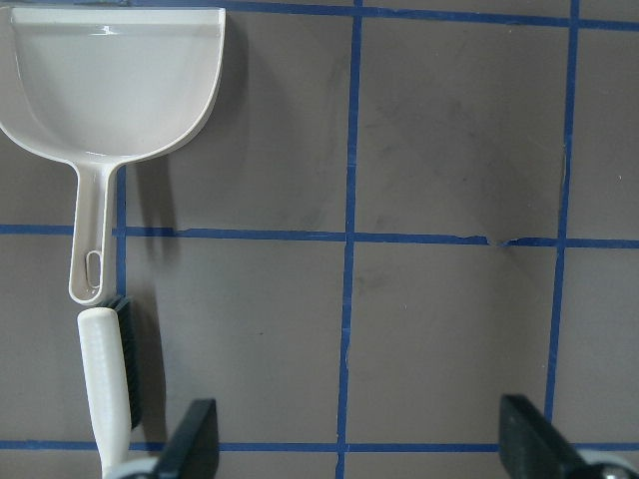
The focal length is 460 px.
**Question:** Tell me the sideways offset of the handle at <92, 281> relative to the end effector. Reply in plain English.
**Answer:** The lateral offset of the handle at <92, 281> from the gripper fingertips is 0.24 m to the left.

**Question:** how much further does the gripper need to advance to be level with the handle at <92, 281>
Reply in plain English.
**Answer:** In the gripper's forward direction, the gap from the tips to the handle at <92, 281> measures 0.29 m.

